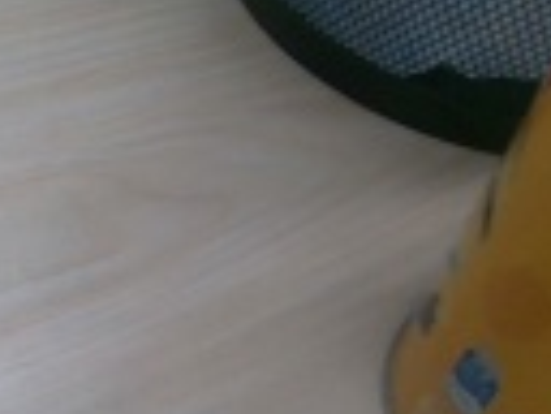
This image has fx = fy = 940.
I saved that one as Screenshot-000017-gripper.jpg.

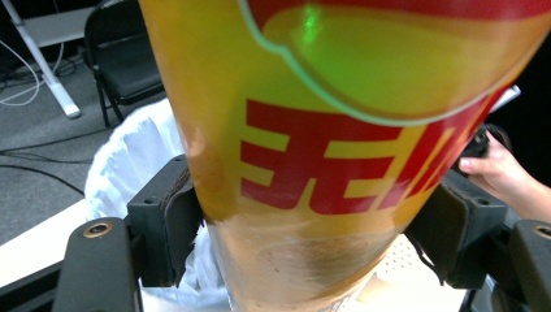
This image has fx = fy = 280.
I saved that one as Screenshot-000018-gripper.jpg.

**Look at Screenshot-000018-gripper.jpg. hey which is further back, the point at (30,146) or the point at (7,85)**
the point at (7,85)

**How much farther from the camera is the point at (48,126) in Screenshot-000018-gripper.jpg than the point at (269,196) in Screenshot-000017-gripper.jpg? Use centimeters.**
127.1 centimeters

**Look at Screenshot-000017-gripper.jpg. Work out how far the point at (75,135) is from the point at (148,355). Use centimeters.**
6.8 centimeters

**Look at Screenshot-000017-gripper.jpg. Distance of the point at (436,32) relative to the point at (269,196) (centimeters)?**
6.5 centimeters

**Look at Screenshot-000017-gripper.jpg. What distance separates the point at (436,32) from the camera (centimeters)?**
25.7 centimeters

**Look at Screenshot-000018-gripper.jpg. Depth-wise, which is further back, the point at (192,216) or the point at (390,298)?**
the point at (390,298)

